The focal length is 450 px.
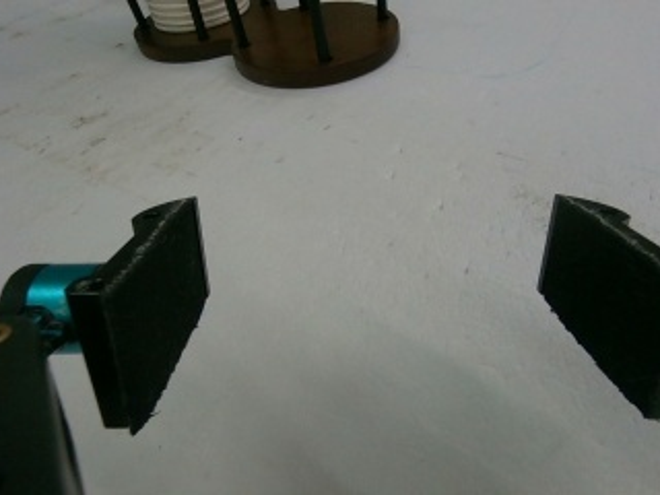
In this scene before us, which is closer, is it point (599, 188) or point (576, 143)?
point (599, 188)

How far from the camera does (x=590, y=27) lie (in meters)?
0.266

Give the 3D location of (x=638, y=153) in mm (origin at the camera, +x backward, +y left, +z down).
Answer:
(-182, -128, -39)

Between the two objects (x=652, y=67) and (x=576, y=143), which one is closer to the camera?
(x=576, y=143)

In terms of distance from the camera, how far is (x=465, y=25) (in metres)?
0.289

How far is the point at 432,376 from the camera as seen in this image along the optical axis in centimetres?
12.8

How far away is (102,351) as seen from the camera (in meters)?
0.069

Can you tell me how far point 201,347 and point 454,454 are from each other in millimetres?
82

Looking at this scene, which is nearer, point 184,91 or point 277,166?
point 277,166

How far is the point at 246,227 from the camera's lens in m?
0.182

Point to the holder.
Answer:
[314,40]

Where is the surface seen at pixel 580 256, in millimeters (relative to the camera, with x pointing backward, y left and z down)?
(-91, -51, 2)

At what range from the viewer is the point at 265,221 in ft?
0.600

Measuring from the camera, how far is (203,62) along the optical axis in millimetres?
300

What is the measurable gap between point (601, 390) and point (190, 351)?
120mm

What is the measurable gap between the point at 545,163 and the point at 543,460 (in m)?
0.122

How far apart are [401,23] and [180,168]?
0.188 meters

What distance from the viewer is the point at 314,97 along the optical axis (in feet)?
0.815
